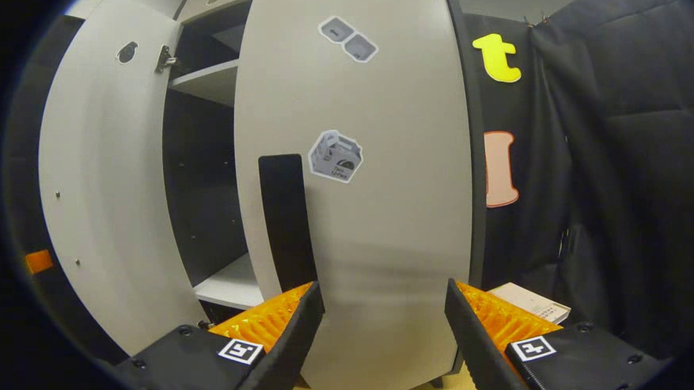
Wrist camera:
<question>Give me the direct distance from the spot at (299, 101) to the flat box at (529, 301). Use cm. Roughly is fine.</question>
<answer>78 centimeters</answer>
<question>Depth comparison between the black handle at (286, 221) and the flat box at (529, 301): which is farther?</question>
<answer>the flat box</answer>
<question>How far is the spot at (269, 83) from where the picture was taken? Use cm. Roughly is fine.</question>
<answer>23 centimeters</answer>
